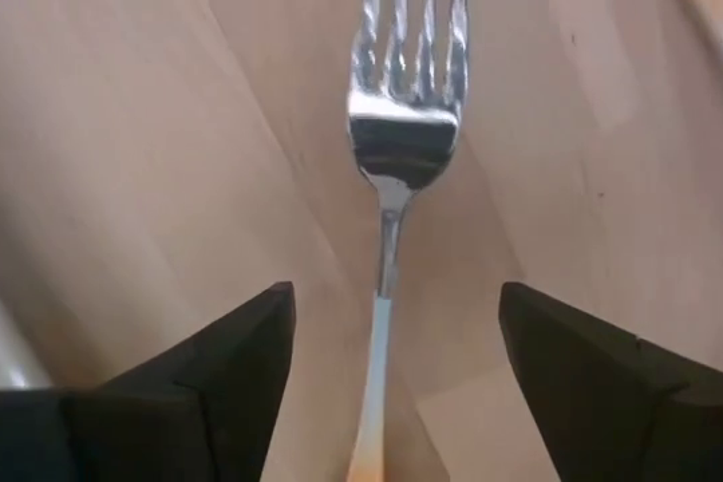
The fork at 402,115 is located 49 mm from the end effector's fingertips.
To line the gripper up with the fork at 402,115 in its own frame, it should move 1 mm right and 47 mm up.
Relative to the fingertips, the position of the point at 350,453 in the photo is lower.
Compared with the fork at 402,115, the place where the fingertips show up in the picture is lower.
